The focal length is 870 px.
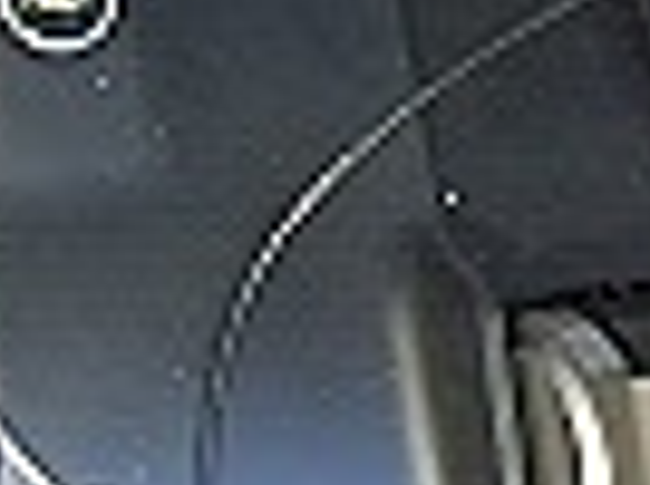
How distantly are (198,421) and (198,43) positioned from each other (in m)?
0.186

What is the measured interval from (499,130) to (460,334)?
152 millimetres

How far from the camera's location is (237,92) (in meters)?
0.436

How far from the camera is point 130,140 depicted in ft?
1.367

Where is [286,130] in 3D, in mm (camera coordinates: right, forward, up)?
(-19, 437, 55)

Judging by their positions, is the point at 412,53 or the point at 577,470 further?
the point at 412,53

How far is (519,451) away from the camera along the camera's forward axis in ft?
1.254

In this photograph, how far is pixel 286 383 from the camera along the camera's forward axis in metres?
0.404

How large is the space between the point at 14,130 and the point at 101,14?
2.72 inches

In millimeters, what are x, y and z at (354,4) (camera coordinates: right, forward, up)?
(16, 466, 125)

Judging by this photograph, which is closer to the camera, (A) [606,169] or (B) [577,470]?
(B) [577,470]

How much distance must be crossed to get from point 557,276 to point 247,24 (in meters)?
0.213

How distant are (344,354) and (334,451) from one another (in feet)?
0.150

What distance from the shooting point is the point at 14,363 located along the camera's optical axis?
382 millimetres

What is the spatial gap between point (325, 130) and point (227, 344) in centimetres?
11.9

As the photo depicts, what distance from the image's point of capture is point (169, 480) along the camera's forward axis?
383 millimetres

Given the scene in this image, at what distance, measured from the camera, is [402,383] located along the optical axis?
0.411 metres

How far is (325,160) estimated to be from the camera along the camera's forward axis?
0.438 m

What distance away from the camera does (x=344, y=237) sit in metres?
0.429

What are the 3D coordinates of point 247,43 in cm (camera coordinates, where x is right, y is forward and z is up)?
(-3.9, 44.5, 10.0)
